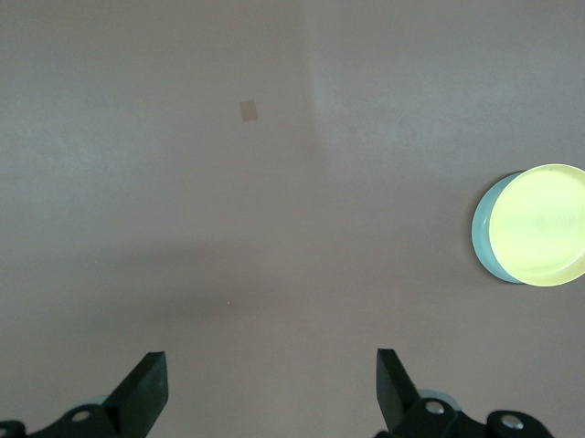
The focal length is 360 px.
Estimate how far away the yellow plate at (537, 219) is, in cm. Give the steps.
Actual span ≈ 18.1 cm
Edge pixels: (537, 167), (537, 285)
Span in pixels = 285 − 167 = 118 px
Depth = focal length × actual span ÷ span in pixels = 360 × 18.1 ÷ 118 = 55.2 cm
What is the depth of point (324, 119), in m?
0.537
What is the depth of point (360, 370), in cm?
58.8
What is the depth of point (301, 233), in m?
0.559
